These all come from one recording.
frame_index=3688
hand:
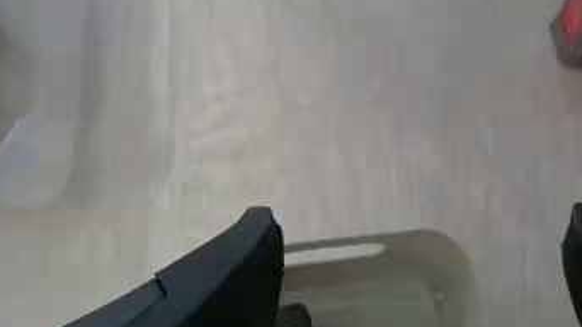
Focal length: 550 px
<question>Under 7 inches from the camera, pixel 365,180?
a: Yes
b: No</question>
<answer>b: No</answer>
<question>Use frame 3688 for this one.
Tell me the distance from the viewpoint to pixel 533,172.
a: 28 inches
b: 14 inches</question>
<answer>b: 14 inches</answer>
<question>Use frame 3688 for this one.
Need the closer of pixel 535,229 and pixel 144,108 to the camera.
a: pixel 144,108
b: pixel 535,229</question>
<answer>b: pixel 535,229</answer>
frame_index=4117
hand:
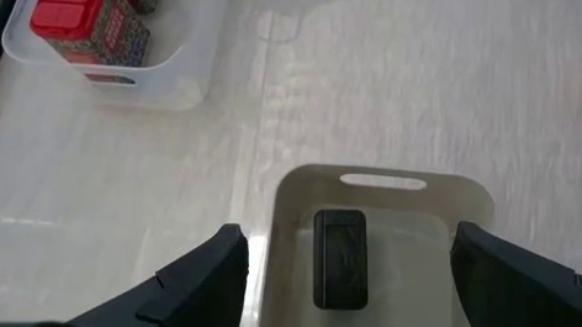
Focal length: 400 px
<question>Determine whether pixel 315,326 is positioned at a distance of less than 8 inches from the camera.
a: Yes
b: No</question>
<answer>b: No</answer>
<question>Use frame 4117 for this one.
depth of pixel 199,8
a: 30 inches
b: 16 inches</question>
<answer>b: 16 inches</answer>
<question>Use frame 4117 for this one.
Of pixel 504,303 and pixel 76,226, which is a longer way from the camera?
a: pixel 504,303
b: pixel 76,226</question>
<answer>b: pixel 76,226</answer>
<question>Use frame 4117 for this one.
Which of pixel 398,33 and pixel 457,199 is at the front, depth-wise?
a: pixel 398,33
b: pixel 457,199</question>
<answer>b: pixel 457,199</answer>
